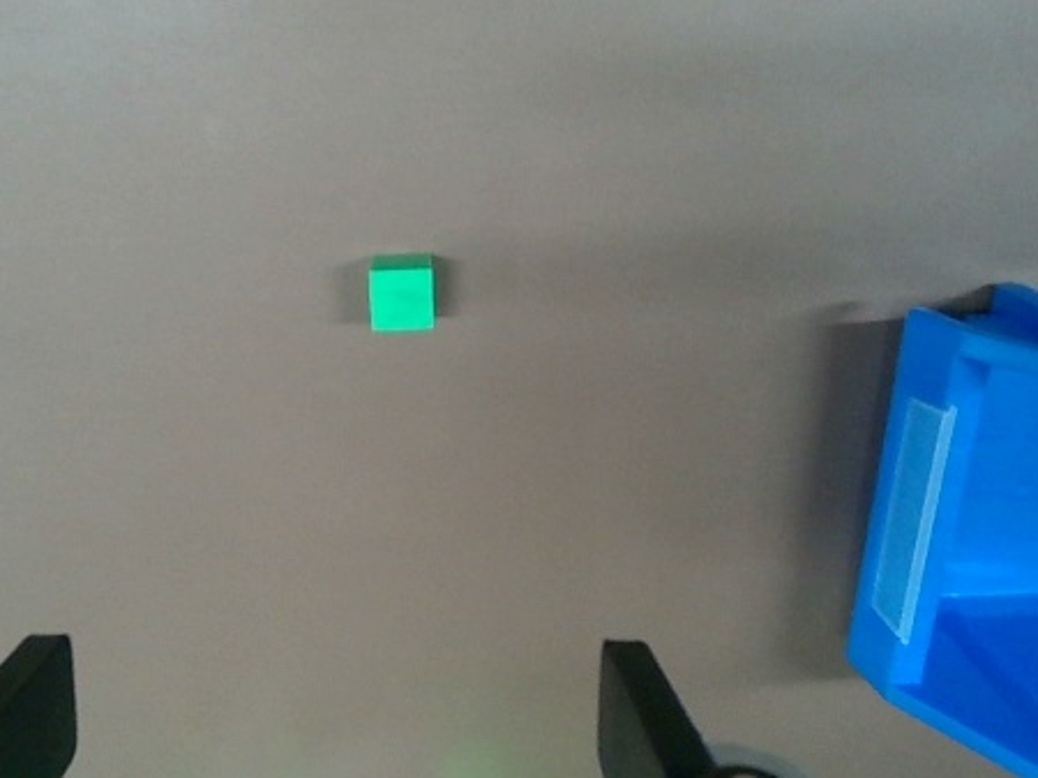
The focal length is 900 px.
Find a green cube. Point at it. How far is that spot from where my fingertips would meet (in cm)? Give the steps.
Where the fingertips would meet: at (338, 696), depth ≈ 16.4 cm
Green cube: at (400, 280), depth ≈ 49.6 cm
Ahead = object depth - fingertip depth = 49.6 - 16.4 = 33.2 cm
Right of the fingertips ≈ 1.3 cm
Down from the fingertips ≈ -10.5 cm
Distance = √(ahead² + right² + down²) = √(33.2² + 1.3² + (-10.5)²) = 34.8 cm
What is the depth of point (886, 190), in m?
0.495
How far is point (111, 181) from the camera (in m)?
0.498
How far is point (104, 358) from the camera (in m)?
0.536
